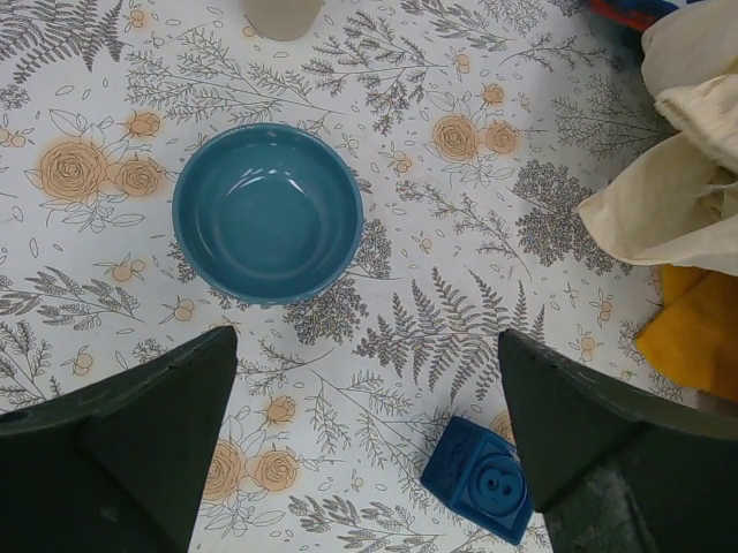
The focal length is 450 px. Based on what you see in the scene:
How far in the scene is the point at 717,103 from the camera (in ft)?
0.76

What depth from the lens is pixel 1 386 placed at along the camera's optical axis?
0.895 ft

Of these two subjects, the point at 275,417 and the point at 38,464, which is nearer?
the point at 38,464

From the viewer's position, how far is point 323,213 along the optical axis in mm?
317

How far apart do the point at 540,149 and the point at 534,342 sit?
0.976 ft

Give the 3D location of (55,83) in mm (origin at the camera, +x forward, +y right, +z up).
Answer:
(304, -216, 135)

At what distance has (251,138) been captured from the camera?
0.956ft

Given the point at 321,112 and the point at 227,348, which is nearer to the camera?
the point at 227,348

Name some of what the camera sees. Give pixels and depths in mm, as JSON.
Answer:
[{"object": "cream cloth", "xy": [680, 173], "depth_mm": 294}, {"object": "blue bowl", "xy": [269, 213], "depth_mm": 312}, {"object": "mustard cloth", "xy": [698, 334], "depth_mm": 366}]

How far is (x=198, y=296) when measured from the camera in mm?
304

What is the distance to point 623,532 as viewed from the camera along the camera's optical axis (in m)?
0.08

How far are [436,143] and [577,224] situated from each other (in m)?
0.14

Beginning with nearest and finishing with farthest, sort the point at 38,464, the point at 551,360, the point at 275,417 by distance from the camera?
the point at 38,464, the point at 551,360, the point at 275,417

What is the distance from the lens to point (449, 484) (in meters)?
0.28

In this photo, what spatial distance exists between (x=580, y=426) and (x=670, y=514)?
2.6 centimetres

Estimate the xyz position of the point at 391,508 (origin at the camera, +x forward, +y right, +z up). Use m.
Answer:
(0.310, 0.014, -0.158)

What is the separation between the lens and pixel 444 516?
0.32 metres

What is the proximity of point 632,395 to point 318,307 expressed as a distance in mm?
247
